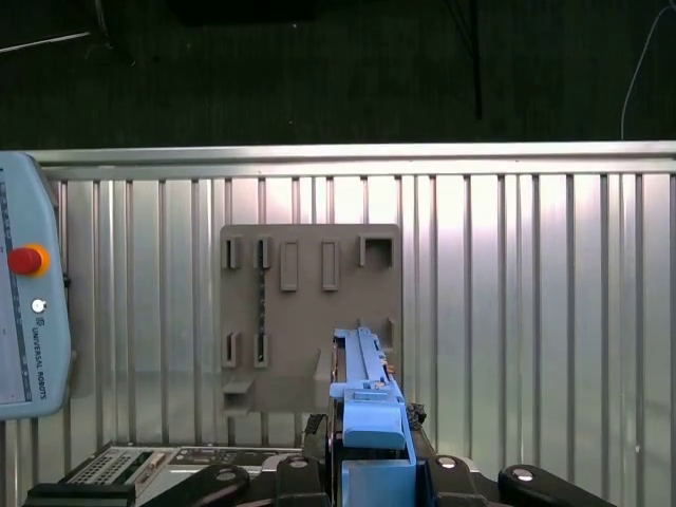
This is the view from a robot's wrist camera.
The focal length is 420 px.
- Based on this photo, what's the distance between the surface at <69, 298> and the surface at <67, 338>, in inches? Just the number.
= 2.3
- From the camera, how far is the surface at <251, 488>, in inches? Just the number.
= 4.1
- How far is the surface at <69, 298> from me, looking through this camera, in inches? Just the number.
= 19.4
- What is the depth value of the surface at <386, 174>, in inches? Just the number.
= 19.0
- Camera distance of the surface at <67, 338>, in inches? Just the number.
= 18.0
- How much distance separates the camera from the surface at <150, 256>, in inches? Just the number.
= 19.2
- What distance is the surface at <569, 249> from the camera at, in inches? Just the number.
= 18.9
